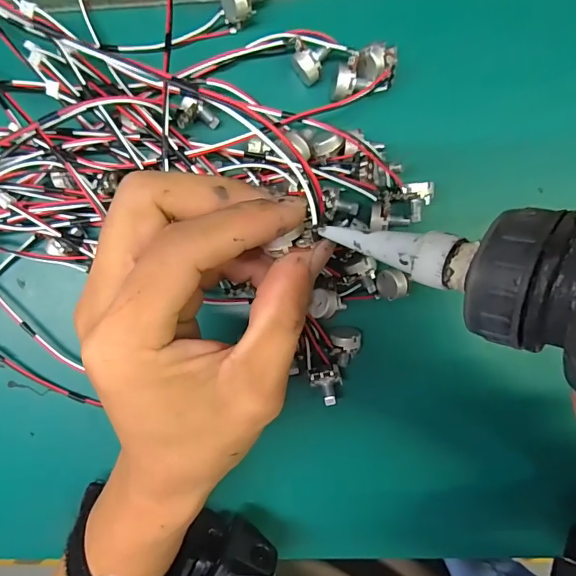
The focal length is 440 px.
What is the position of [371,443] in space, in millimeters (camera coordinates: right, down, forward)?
(45, 87, 245)

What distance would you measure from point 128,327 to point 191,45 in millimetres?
174

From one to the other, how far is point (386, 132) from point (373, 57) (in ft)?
0.129

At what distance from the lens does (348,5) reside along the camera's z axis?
0.797 feet

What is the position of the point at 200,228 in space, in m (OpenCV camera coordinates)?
(-0.027, -0.017, 0.132)

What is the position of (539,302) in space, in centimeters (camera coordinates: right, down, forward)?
(4.9, 0.3, 9.3)

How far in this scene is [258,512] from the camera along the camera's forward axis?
25.1 cm

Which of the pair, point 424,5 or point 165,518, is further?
point 424,5

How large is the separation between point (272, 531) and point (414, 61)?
0.271 meters

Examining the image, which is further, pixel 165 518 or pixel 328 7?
pixel 328 7

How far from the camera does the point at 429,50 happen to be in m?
0.251

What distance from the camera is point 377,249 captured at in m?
0.127

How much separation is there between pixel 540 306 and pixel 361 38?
202 mm

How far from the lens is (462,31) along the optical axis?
250mm

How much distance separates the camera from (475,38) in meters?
0.251

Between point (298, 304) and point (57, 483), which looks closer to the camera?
point (298, 304)

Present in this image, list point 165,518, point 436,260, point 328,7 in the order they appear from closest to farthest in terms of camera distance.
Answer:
1. point 436,260
2. point 165,518
3. point 328,7

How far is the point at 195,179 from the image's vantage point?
0.144 m

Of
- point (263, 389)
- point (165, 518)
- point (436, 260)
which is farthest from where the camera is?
point (165, 518)

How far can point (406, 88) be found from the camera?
25.3 cm

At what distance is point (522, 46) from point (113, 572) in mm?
324

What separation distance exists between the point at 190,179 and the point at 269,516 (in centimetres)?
20.1

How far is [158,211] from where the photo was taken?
0.466 feet
